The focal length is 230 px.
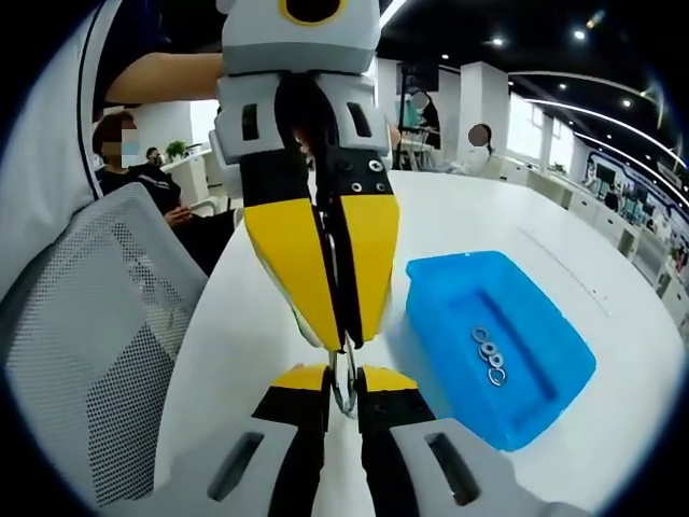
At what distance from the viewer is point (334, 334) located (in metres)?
0.064

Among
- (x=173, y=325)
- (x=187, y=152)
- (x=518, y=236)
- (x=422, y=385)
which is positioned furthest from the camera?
(x=187, y=152)

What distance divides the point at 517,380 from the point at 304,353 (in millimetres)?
187

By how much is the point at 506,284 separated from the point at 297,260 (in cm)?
22.6

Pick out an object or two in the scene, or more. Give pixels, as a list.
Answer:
- mesh office chair [109,312]
- container [538,367]

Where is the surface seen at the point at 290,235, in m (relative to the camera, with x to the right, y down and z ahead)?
(-0.017, -0.008, 0.065)

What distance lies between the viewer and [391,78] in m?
3.088

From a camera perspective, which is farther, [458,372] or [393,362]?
[393,362]

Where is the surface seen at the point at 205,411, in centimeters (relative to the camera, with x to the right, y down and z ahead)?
(-10.6, 11.2, 11.8)

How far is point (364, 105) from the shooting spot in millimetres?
89

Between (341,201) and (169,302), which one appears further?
(169,302)

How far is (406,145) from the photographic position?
1.999 m

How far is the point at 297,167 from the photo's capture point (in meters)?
0.072

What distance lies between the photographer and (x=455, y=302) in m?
0.218

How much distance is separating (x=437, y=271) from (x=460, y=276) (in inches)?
1.32

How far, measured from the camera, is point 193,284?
234 millimetres

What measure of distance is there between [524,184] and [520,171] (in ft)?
0.715

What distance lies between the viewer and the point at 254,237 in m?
0.063
